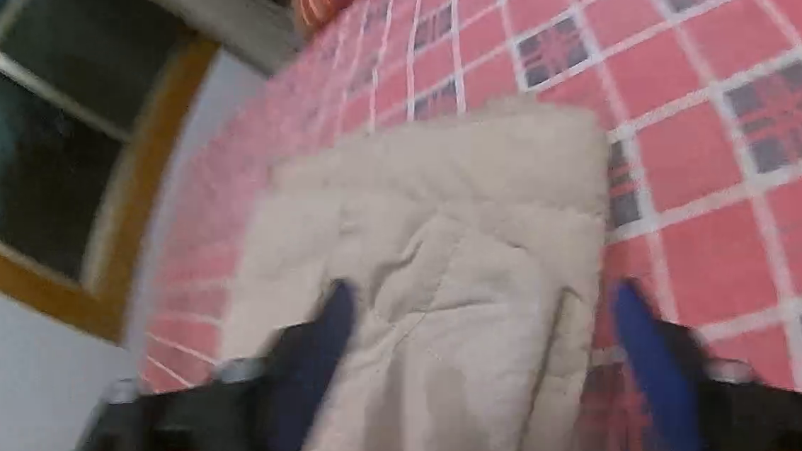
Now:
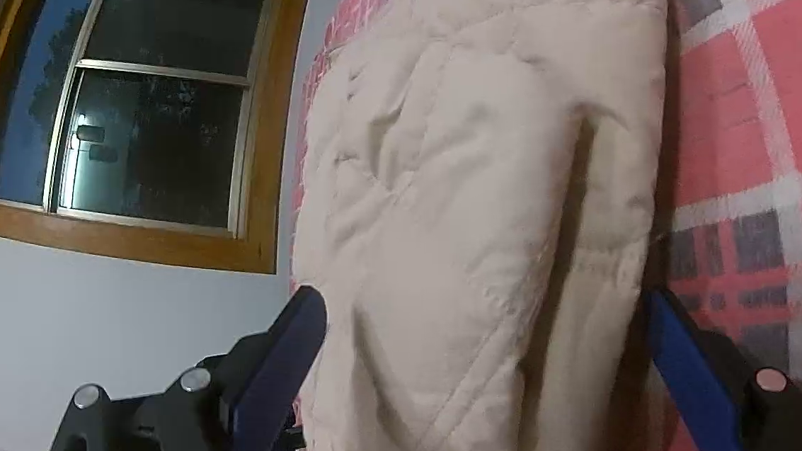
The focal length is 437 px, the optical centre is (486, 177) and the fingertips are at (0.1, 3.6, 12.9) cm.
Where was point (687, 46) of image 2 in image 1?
[608, 241]
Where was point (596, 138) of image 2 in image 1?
[563, 307]
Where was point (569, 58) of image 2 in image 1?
[545, 250]
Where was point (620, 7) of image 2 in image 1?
[583, 218]
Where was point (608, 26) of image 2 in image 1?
[574, 232]
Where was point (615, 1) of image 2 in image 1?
[580, 213]
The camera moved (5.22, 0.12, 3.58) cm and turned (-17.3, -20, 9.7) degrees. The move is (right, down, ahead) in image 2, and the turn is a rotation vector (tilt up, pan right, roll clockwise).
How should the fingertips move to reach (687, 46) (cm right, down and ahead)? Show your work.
Match in image 1: (608, 241)
Lens distortion: too large to triangulate
Depth by eye ≈ 11.4 cm
Right of the camera ≈ 5.9 cm
Down from the camera ≈ -3.8 cm
Offset = (right, down, depth) - fingertips = (5.9, -3.8, 11.4) - (0.1, 3.6, 12.9) = (5.8, -7.4, -1.5) cm
Would closing now pinch that exact spot? no
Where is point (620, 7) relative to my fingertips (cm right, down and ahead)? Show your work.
Match in image 1: (583, 218)
Lens distortion: too large to triangulate
Depth by eye ≈ 11.1 cm
Right of the camera ≈ 3.7 cm
Down from the camera ≈ -4.7 cm
Offset = (right, down, depth) - fingertips = (3.7, -4.7, 11.1) - (0.1, 3.6, 12.9) = (3.6, -8.3, -1.8) cm
Would closing now pinch that exact spot? no
